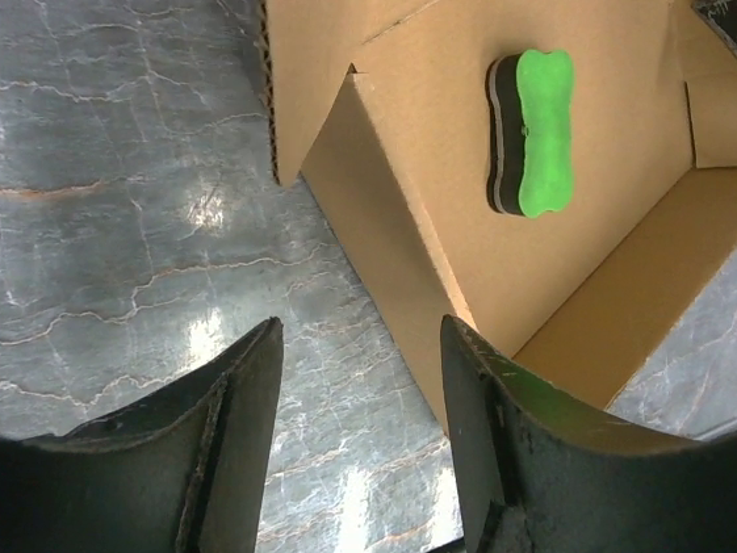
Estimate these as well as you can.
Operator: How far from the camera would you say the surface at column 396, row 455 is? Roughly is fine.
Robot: Roughly 10 in.
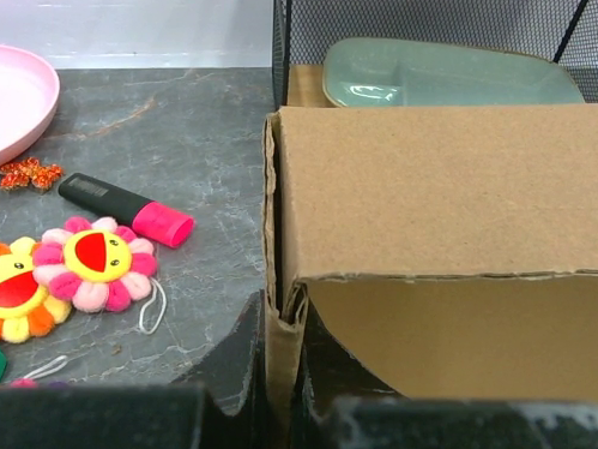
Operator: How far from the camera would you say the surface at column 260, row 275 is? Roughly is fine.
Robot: Roughly 12 in.
